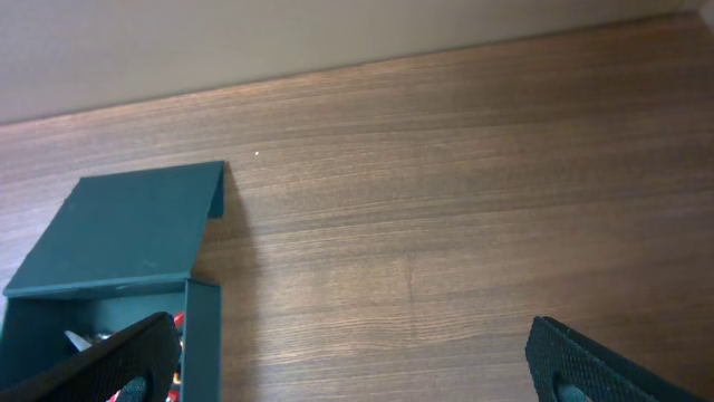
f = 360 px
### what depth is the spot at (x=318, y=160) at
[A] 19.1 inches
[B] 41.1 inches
A

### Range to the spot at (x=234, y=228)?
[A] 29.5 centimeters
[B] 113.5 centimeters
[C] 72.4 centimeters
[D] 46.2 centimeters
D

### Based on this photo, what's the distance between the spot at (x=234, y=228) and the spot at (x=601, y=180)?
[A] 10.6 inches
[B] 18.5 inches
B

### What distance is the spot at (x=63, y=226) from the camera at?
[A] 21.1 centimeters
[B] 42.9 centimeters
B

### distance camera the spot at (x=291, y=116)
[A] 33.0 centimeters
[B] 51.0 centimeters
B

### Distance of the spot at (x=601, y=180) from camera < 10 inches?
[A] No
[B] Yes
A

